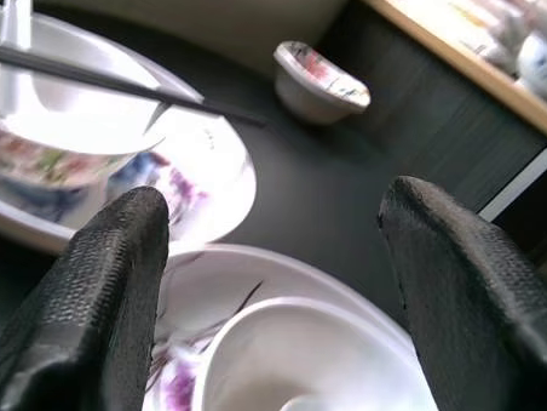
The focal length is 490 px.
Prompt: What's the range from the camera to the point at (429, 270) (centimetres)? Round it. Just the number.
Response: 9

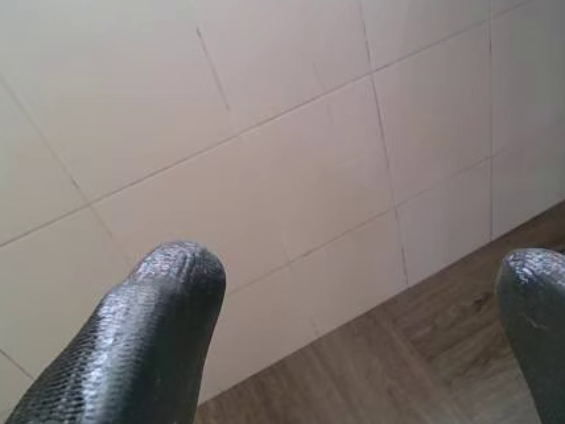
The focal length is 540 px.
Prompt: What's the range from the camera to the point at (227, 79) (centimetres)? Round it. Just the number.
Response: 62

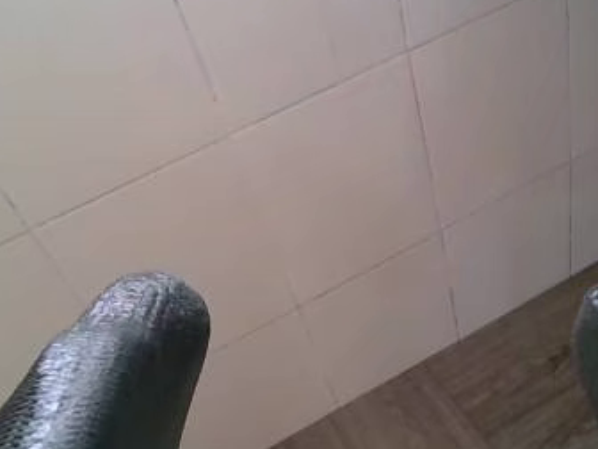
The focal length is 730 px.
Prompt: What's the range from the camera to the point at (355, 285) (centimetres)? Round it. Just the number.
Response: 86

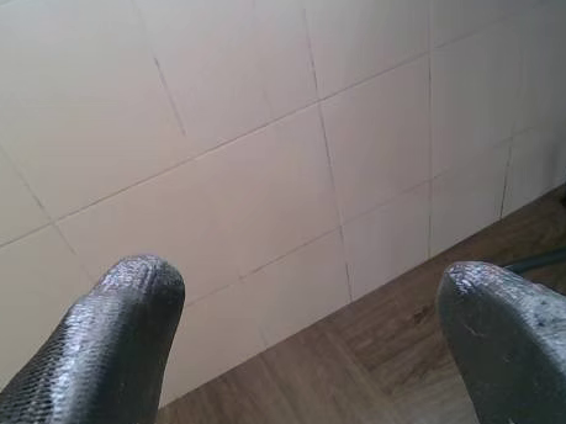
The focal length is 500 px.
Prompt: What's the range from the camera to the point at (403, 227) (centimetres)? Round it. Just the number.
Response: 97

